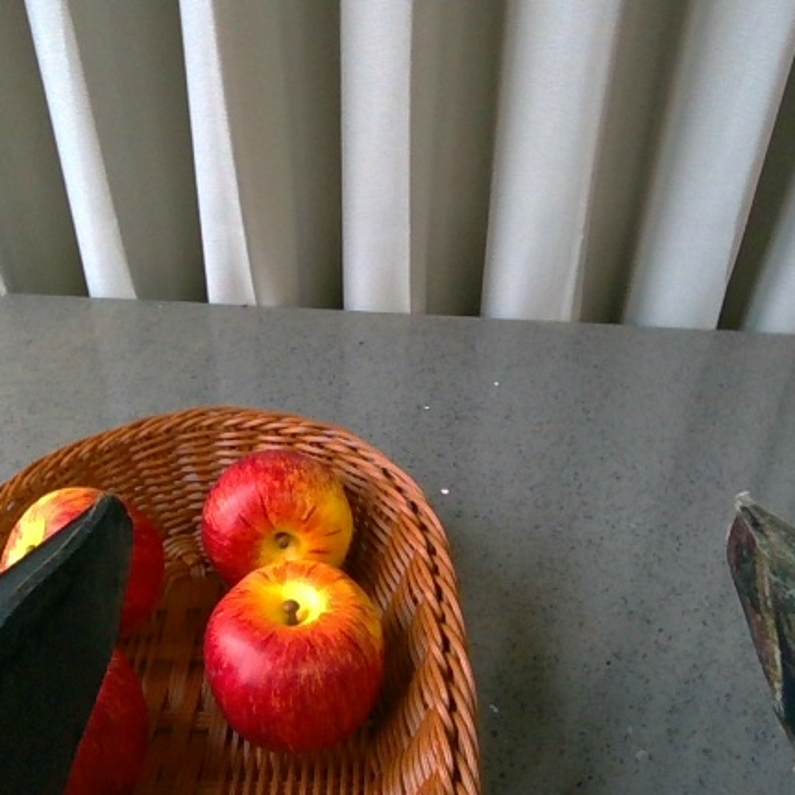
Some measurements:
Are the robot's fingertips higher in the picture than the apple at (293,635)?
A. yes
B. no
A. yes
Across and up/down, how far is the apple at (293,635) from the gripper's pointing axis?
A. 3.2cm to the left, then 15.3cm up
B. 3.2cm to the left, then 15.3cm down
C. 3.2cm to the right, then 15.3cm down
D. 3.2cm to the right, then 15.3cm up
B. 3.2cm to the left, then 15.3cm down
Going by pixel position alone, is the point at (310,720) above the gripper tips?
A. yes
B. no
B. no
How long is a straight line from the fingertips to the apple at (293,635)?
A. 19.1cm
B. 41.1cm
A. 19.1cm
